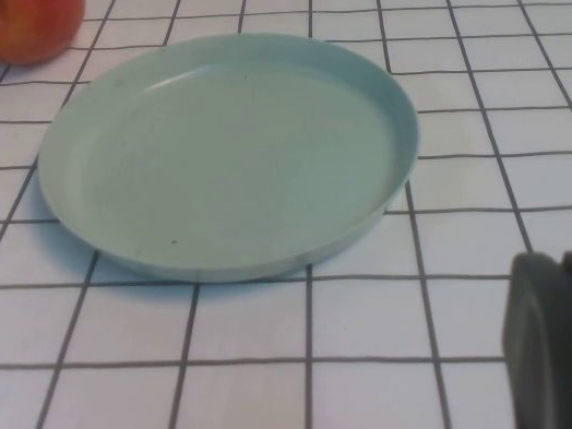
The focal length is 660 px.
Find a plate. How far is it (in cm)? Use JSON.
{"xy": [222, 158], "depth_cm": 35.0}
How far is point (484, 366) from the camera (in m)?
0.25
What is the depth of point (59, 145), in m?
0.34
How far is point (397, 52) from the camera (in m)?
0.44
